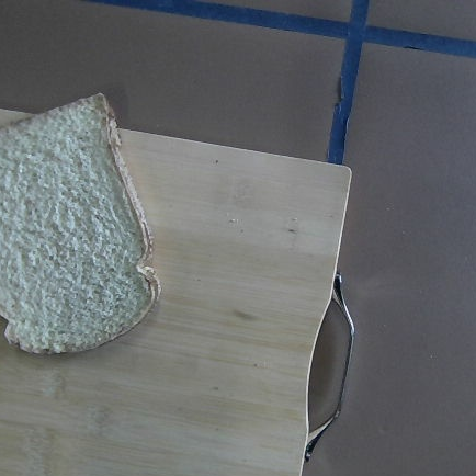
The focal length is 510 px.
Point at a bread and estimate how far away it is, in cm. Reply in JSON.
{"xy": [38, 194], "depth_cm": 30.5}
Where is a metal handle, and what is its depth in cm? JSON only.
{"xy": [314, 435], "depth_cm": 31.5}
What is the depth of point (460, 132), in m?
0.317
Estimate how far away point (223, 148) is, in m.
0.309
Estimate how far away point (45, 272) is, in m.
0.305
